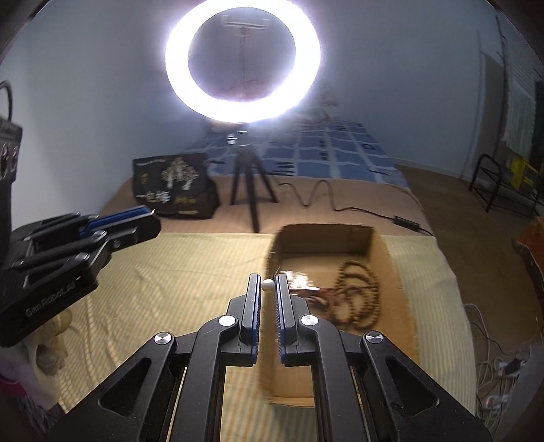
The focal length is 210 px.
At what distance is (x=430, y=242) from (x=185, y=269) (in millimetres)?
496

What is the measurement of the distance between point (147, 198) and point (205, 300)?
0.320 meters

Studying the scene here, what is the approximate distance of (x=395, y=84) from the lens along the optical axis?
1.058 metres

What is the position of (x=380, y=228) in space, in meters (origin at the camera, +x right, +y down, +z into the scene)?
(0.243, 0.005, 0.405)

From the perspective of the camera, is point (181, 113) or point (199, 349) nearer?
point (199, 349)

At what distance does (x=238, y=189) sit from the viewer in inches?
22.28

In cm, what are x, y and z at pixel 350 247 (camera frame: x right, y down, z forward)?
(14.5, 3.8, 34.3)

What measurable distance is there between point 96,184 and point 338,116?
1.550 m

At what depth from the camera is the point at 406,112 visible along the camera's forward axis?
117.1 centimetres

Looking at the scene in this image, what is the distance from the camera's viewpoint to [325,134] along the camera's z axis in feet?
3.310

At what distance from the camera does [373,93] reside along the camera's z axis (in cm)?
116.3

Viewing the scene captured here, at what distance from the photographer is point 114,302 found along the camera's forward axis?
11.43 inches

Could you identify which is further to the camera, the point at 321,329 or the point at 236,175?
the point at 236,175

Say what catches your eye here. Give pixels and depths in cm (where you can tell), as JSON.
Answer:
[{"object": "white pearl bead", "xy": [267, 285]}, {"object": "box", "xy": [388, 263], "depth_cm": 26.3}]

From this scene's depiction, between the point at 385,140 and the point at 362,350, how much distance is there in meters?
1.748

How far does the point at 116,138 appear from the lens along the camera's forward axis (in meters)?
0.558

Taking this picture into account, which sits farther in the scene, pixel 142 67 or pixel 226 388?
pixel 142 67

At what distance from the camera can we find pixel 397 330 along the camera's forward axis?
8.07 inches
